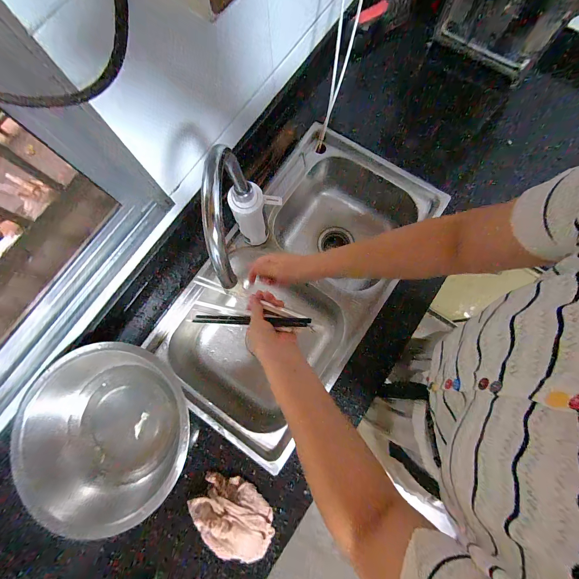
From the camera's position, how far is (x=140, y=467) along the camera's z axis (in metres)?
0.55

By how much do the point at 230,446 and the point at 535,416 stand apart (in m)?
0.52

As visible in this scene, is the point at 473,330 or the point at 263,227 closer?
the point at 473,330

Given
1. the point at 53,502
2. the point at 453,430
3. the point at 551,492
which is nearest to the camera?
the point at 551,492

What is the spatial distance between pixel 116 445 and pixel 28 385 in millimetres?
216

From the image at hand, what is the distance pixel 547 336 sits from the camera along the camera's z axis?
220 millimetres

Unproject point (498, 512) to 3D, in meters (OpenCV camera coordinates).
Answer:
(0.145, 0.155, 0.190)

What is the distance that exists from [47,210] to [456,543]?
0.83m

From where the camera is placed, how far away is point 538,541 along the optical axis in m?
0.16

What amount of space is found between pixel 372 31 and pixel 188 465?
3.745ft

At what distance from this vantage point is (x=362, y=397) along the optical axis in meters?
0.57

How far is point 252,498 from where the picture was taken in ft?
1.72

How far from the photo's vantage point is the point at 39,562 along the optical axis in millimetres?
494

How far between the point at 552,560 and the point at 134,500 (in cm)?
61.1

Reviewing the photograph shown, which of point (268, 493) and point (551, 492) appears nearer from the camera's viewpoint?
point (551, 492)

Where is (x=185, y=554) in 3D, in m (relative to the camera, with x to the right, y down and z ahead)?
(-0.222, 0.566, 0.584)

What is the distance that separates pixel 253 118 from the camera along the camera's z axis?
2.177 feet

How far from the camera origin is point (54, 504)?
1.591ft

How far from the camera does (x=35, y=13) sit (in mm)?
263

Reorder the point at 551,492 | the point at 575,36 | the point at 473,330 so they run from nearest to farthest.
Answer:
the point at 551,492 → the point at 473,330 → the point at 575,36

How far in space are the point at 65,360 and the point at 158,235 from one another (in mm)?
299

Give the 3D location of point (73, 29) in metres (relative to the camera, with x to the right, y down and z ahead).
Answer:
(-0.224, -0.269, 0.283)
